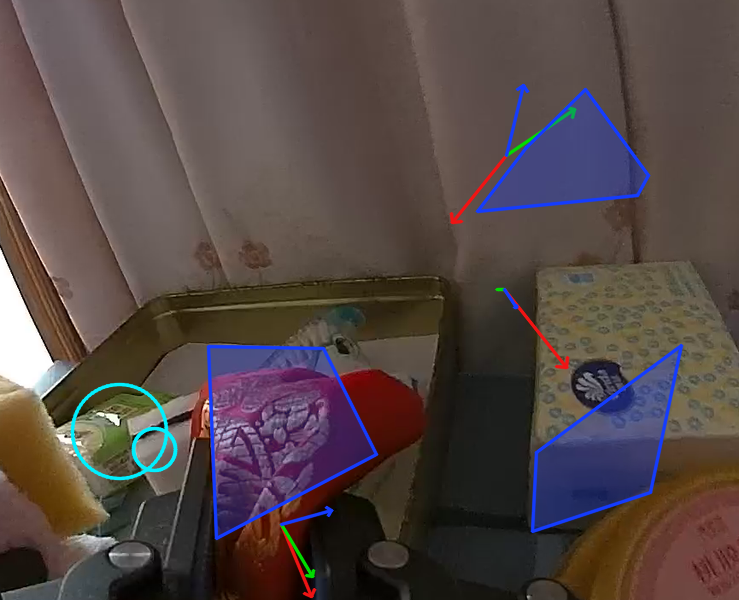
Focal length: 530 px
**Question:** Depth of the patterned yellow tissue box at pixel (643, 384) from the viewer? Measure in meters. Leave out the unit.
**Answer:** 0.174

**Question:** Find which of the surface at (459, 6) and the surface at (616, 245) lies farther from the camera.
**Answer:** surface at (616, 245)

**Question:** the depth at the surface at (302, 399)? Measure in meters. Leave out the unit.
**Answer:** 0.109

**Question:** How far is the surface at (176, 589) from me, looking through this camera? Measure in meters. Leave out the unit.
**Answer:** 0.066

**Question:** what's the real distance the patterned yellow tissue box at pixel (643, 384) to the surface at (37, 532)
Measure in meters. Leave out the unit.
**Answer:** 0.204

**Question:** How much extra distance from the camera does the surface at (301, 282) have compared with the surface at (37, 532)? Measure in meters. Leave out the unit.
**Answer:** 0.186

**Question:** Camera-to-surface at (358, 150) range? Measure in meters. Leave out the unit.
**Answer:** 0.247

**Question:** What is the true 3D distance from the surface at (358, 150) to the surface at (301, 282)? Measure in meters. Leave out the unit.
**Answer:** 0.088

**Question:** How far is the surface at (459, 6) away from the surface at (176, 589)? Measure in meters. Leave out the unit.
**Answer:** 0.222

